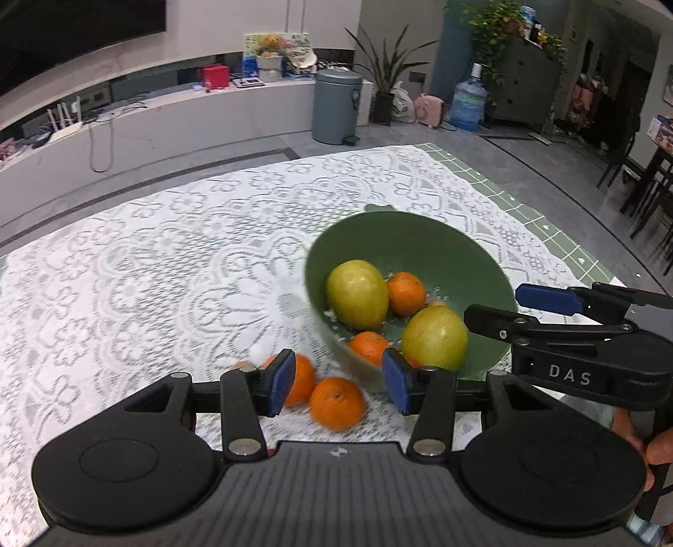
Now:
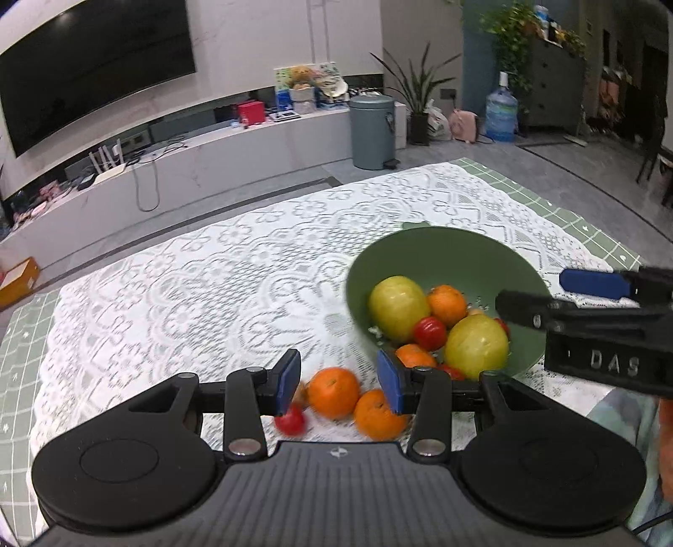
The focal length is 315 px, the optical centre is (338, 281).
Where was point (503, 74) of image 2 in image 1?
[476, 65]
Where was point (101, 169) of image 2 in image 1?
[58, 127]
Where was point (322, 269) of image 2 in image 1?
[277, 245]
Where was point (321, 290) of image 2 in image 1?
[275, 267]
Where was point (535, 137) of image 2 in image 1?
[499, 130]
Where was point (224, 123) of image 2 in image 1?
[186, 85]
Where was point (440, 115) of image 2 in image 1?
[406, 97]
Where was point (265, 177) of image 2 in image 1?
[221, 143]
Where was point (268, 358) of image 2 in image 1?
[219, 338]
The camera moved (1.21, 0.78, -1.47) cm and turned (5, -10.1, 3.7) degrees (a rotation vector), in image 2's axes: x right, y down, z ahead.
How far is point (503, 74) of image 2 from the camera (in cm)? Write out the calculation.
In image 1: (476, 65)
Lens distortion: too large to triangulate
Estimated depth ~ 179.9 cm
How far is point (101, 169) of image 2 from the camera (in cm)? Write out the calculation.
In image 1: (58, 127)
Lens distortion: too large to triangulate
Estimated depth ~ 133.1 cm
